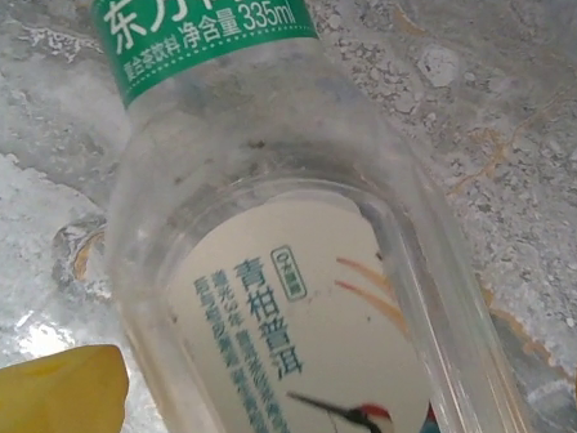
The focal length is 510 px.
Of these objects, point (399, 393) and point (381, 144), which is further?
point (381, 144)

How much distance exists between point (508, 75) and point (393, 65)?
1.21 inches

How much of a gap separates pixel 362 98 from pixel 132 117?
62 millimetres

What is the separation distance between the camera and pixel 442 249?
133mm

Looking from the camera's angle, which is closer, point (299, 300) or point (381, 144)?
point (299, 300)

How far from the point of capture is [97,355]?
90 millimetres

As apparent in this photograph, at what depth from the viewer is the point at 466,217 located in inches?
5.17

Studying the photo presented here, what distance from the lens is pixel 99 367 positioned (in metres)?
0.090

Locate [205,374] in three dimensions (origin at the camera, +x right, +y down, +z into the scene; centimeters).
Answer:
(-1.2, 2.3, 7.7)

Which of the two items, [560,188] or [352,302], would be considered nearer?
[352,302]

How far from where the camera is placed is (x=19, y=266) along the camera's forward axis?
0.449 feet

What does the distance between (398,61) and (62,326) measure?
111 mm

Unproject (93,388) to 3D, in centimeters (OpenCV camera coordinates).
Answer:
(-3.2, 2.8, 8.9)

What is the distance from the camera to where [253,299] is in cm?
7.4

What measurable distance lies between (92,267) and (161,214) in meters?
0.067

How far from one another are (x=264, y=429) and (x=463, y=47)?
102mm

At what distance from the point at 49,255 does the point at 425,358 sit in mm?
102

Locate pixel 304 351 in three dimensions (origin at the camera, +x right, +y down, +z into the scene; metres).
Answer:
(0.002, 0.019, 0.074)

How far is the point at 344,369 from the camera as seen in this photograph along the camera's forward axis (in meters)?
0.074

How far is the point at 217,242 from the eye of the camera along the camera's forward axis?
7.4 cm

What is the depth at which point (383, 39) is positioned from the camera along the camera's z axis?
0.411 feet
